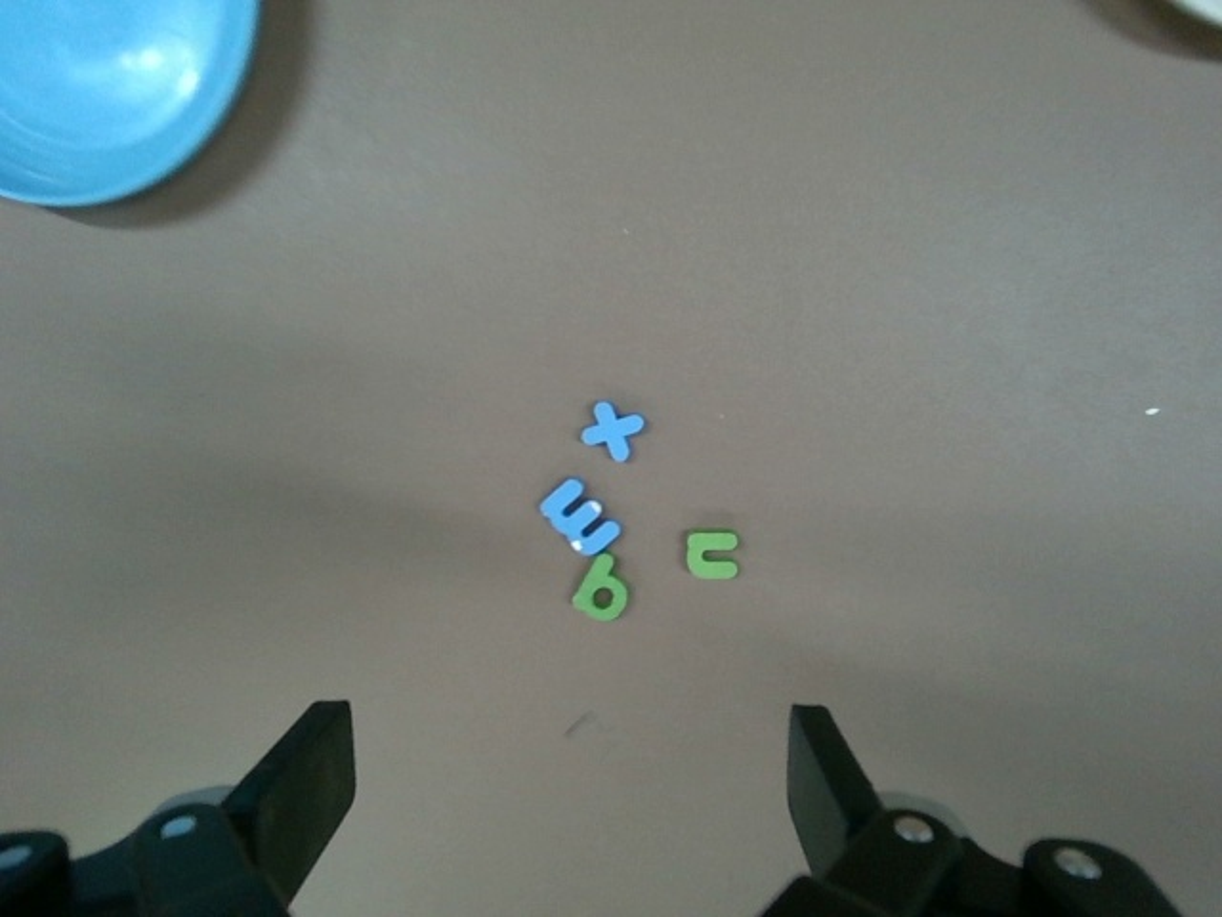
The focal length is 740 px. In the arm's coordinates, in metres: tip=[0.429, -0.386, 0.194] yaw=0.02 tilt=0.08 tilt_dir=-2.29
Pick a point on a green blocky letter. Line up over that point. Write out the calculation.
Green blocky letter: at (600, 583)
Spot straight below the gripper: (619, 532)
Error right in the picture ≈ -0.011 m
Error up in the picture ≈ -0.027 m
Picture right, in the arm's axes = (cos(yaw), sin(yaw)) = (cos(0.02), sin(0.02)) = (1.000, 0.020)
Picture up, in the arm's axes = (-sin(yaw), cos(yaw)) = (-0.020, 1.000)
Move = error right × picture right + error up × picture up = -0.011 × (1.000, 0.020) + (-0.027) × (-0.020, 1.000) = (-0.010, -0.027) m
New position = tip + move = (0.429, -0.386) + (-0.010, -0.027) = (0.419, -0.413) m
Length of the move = √((-0.010)² + (-0.027)²) = 0.029 m
Already lined up (within 0.02 m)? 0.029 ≥ 0.02, so no
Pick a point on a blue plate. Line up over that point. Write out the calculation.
Blue plate: at (117, 86)
Spot straight below the gripper: (619, 532)
Error right in the picture ≈ -0.228 m
Error up in the picture ≈ 0.215 m
Picture right, in the arm's axes = (cos(yaw), sin(yaw)) = (cos(0.02), sin(0.02)) = (1.000, 0.020)
Picture up, in the arm's axes = (-sin(yaw), cos(yaw)) = (-0.020, 1.000)
Move = error right × picture right + error up × picture up = -0.228 × (1.000, 0.020) + 0.215 × (-0.020, 1.000) = (-0.232, 0.210) m
New position = tip + move = (0.429, -0.386) + (-0.232, 0.210) = (0.197, -0.176) m
Length of the move = √((-0.232)² + 0.210²) = 0.313 m
Already lined up (within 0.02 m)? 0.313 ≥ 0.02, so no
